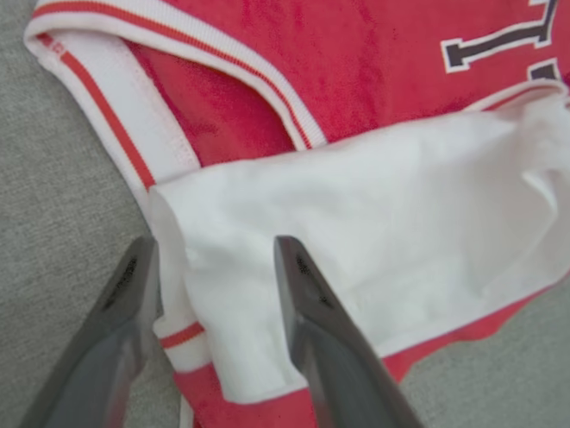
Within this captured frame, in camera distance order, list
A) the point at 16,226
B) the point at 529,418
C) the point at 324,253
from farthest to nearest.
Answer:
the point at 529,418 → the point at 324,253 → the point at 16,226

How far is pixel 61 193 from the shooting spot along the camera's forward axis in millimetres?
121

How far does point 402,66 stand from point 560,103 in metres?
0.066

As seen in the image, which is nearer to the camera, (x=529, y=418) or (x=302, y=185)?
(x=302, y=185)

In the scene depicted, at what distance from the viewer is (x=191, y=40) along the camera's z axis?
12.8 cm

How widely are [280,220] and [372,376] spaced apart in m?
0.068

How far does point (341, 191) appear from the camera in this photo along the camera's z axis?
142 millimetres

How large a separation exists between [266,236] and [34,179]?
72mm

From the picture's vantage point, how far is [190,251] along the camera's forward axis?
121 mm

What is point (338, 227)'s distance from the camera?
14.4cm

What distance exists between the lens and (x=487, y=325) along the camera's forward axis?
17.6 cm

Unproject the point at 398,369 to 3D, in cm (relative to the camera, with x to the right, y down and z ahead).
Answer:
(4.1, 5.7, 16.0)

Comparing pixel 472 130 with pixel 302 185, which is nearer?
pixel 302 185

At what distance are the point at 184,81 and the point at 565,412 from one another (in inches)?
8.57

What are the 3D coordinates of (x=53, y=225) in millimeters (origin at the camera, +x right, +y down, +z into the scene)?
(-69, 4, 119)

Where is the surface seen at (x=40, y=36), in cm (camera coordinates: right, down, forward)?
(-7.3, -5.4, 11.9)

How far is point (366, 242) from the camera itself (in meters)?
0.148

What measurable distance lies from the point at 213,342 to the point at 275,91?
0.081m

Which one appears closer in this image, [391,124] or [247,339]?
[247,339]

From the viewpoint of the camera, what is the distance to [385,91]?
0.521 ft

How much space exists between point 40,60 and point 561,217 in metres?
0.186

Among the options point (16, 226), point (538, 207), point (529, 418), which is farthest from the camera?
point (529, 418)

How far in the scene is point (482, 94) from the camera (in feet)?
0.586
